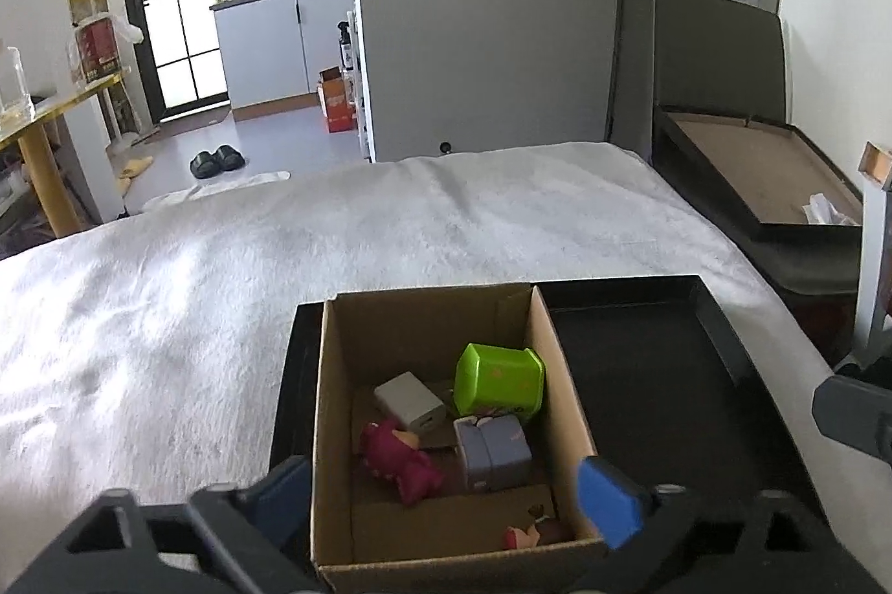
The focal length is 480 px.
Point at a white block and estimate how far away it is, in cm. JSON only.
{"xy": [409, 407], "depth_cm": 34.5}
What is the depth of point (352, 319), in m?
0.341
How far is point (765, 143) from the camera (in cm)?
74.3
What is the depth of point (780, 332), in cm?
42.4
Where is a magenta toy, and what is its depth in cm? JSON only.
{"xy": [398, 462], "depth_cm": 30.7}
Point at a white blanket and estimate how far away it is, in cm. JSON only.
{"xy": [194, 305], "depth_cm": 50.4}
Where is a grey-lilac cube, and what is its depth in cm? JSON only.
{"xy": [493, 452], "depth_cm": 30.0}
